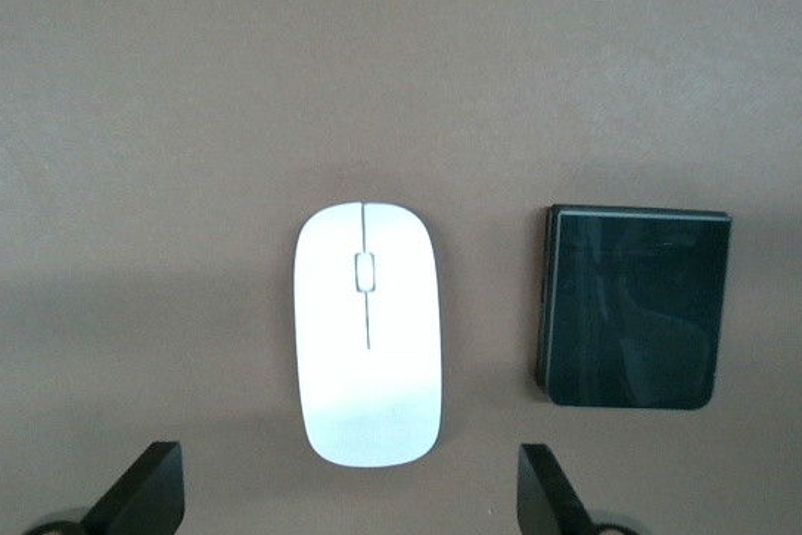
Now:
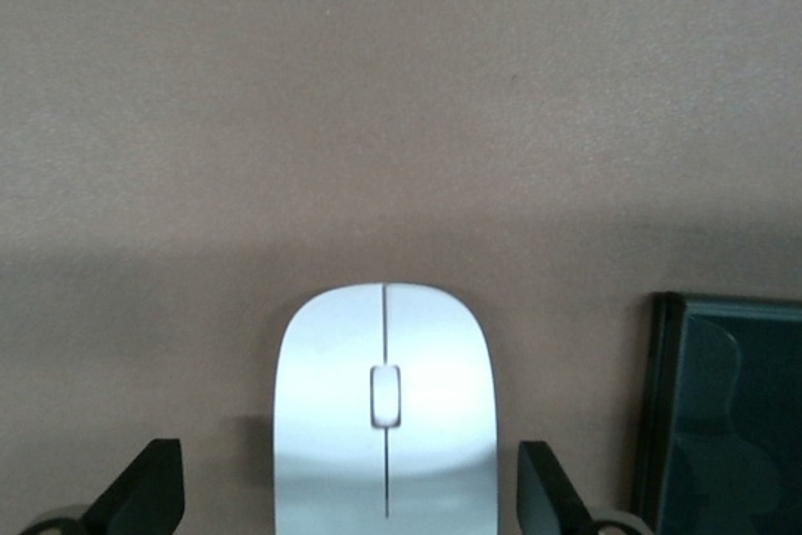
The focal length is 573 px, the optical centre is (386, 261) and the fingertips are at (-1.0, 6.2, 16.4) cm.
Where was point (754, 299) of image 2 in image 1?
[607, 206]
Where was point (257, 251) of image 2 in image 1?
[278, 187]
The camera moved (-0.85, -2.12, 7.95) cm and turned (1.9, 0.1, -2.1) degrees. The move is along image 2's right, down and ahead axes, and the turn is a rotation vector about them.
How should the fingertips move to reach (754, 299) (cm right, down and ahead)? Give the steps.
Match in image 1: (607, 206)
Lens distortion: small
With the camera's turn undone = (607, 206) rotated by (-1.9, -0.1, 2.1) degrees = (607, 233)
Shift in x = 607 − 754 = -147 px
Pixels from centre = 607 − 386 = 221 px
Depth = (focal length × move right − pixels from centre × move ahead) ÷ shift = (573 × (-0.85) − 221 × 7.95) ÷ (-147) = (-487.05 − 1756.95) ÷ (-147) = -2244 ÷ (-147) = 15.3 cm
Right of the camera = (x − centre x) × depth ÷ focal length = (754 − 386) × 15.3 ÷ 573 = 9.8 cm
Down from the camera = (y − centre y) × depth ÷ focal length = (299 − 261) × 15.3 ÷ 573 = 1.0 cm
From the fingertips = (right, down, depth) − fingertips = (9.8, 1.0, 15.3) − (-1.0, 6.2, 16.4) = (10.8, -5.2, -1.1) cm
Is that point where the fingertips would close? no
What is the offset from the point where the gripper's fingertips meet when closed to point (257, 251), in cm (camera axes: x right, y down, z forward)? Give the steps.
Match in image 1: (278, 187)
Lens distortion: small
With the camera's turn undone = (278, 187) rotated by (-1.9, -0.1, 2.1) degrees = (280, 202)
Shift in y = 202 − 251 = -49 px
Pixels from centre = 202 − 261 = -59 px
Depth = (focal length × move down − pixels from centre × move ahead) ÷ shift = (573 × (-2.12) − (-59) × 7.95) ÷ (-49) = (-1214.76 − (-469.05)) ÷ (-49) = -745.71 ÷ (-49) = 15.2 cm
Right of the camera = (x − centre x) × depth ÷ focal length = (257 − 386) × 15.2 ÷ 573 = -3.4 cm
Down from the camera = (y − centre y) × depth ÷ focal length = (251 − 261) × 15.2 ÷ 573 = -0.3 cm
From the fingertips = (right, down, depth) − fingertips = (-3.4, -0.3, 15.2) − (-1.0, 6.2, 16.4) = (-2.4, -6.5, -1.2) cm
Is that point where the fingertips would close? no
